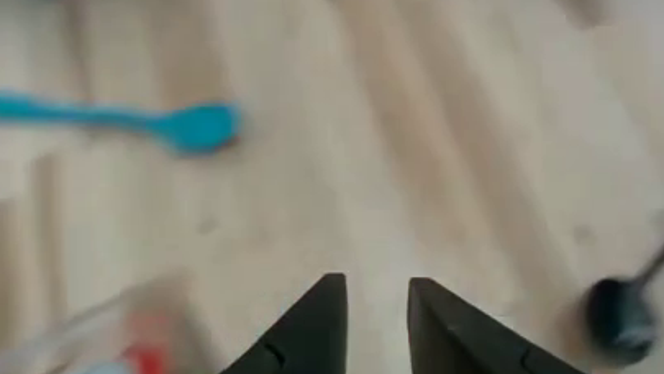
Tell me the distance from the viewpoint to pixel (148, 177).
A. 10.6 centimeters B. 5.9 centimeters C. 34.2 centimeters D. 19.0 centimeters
C. 34.2 centimeters

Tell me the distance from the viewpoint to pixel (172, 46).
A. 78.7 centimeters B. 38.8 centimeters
B. 38.8 centimeters

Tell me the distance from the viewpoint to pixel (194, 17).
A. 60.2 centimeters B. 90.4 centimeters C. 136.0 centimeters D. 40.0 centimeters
D. 40.0 centimeters

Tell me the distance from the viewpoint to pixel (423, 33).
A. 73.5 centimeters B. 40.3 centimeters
B. 40.3 centimeters

